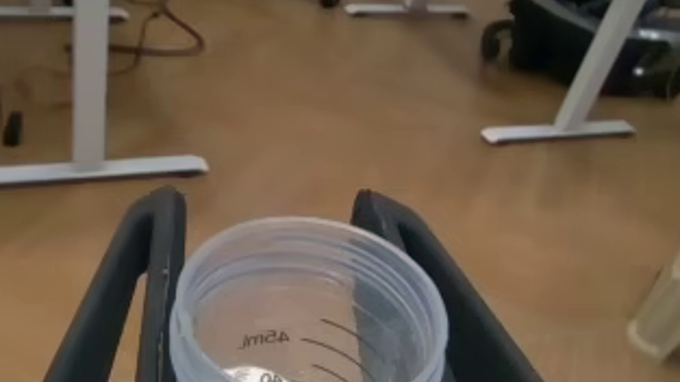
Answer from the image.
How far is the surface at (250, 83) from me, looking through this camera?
That's 2212 mm.
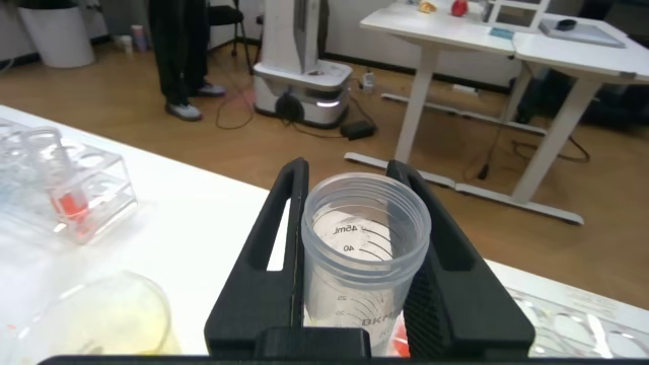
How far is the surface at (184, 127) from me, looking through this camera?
That's 1955 mm.
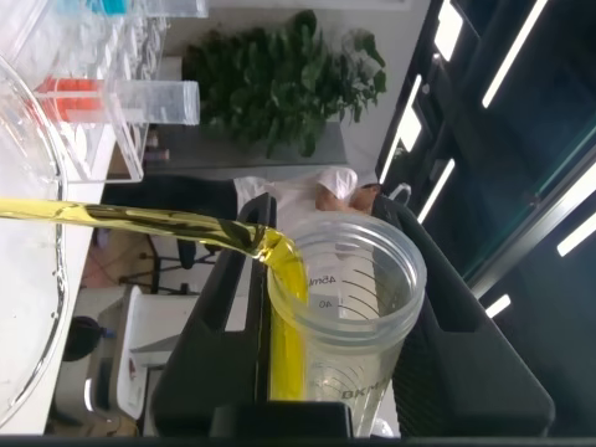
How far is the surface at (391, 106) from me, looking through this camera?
That's 4023 mm.
